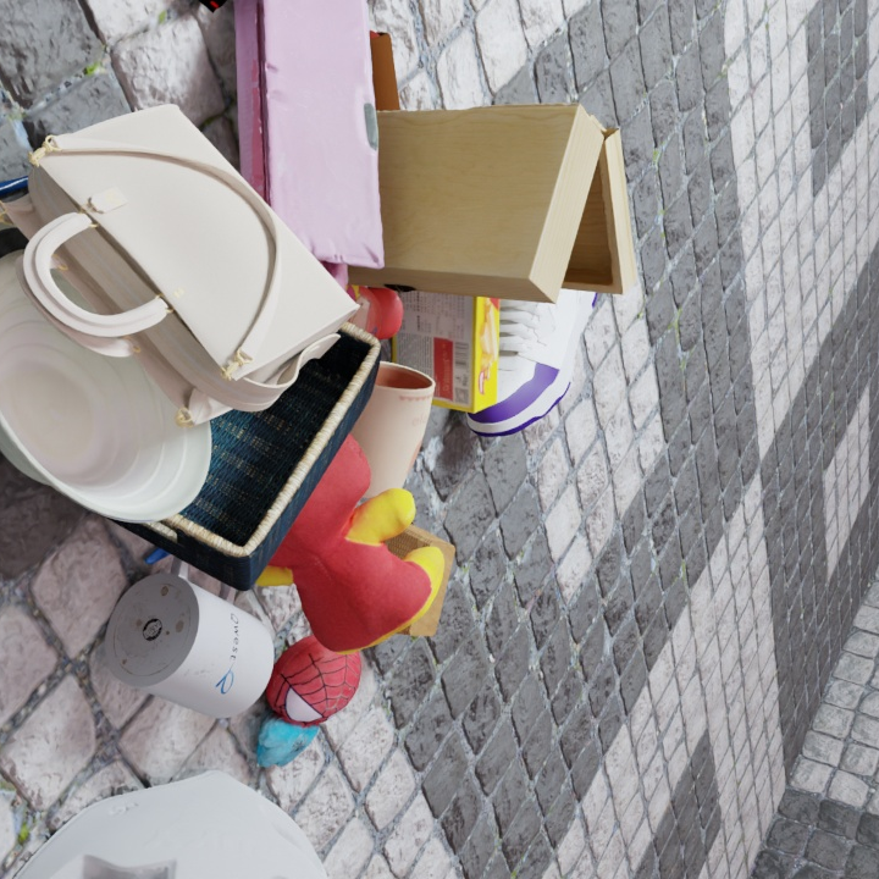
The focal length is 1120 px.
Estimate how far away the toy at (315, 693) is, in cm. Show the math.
Endpoints: (313, 635), (262, 767)
True size ≈ 12.3 cm
Apparent size = sqrt((313 - 262)^2 + (767 - 635)^2) = 142 px
Depth = focal length * true size / apparent size = 1120 * 12.3 / 142 = 97.0 cm
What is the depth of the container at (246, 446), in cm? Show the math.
Endpoints: (348, 323), (195, 568)
True size ≈ 19.6 cm
Apparent size = sqrt((348 - 195)^2 + (568 - 323)^2) = 289 px
Depth = focal length * true size / apparent size = 1120 * 19.6 / 289 = 76.0 cm
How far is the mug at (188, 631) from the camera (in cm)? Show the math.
Endpoints: (120, 597), (259, 698)
True size ≈ 12.7 cm
Apparent size = sqrt((259 - 120)^2 + (698 - 597)^2) = 172 px
Depth = focal length * true size / apparent size = 1120 * 12.7 / 172 = 82.7 cm
